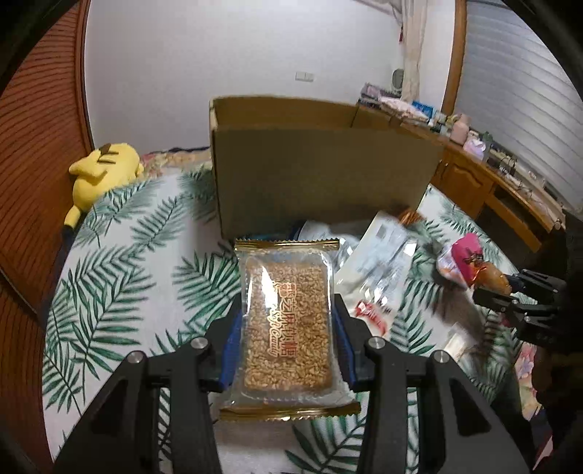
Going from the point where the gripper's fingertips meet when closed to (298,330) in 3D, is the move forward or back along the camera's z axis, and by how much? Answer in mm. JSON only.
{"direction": "back", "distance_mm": 30}

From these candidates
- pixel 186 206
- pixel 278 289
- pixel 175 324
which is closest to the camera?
pixel 278 289

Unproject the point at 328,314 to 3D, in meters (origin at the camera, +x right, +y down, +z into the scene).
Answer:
(0.019, 0.035, 0.105)

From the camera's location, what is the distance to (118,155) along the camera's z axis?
2.276 feet

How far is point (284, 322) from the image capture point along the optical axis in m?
0.103

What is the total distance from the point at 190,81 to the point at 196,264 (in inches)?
72.67

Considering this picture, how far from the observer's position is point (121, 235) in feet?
0.742

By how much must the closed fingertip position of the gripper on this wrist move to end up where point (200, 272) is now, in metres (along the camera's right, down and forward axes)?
(-0.085, -0.005, 0.073)

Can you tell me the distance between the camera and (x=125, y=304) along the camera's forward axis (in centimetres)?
16.2

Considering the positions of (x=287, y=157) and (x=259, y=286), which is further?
(x=287, y=157)

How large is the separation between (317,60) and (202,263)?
2109mm

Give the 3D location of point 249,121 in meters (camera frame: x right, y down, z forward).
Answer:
(-0.073, -0.221, 0.363)

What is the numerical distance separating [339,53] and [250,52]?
821 mm

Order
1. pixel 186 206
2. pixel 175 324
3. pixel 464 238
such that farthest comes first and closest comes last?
pixel 186 206 → pixel 464 238 → pixel 175 324

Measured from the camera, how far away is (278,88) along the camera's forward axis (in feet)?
5.282

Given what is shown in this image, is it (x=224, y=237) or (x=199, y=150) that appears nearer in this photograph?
(x=224, y=237)

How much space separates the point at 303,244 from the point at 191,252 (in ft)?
0.480

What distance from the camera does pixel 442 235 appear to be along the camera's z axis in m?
0.294

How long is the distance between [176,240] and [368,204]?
0.241m

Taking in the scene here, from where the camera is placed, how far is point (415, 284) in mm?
219

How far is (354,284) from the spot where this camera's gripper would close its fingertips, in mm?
77

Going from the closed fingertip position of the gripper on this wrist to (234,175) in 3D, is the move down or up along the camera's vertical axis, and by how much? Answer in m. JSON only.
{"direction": "up", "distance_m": 0.094}

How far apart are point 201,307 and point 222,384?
0.411ft

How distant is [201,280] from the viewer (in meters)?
0.197

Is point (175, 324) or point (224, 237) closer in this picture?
point (175, 324)

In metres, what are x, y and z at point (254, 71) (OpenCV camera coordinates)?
(-0.288, -1.413, 1.443)

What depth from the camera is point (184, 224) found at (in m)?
0.253
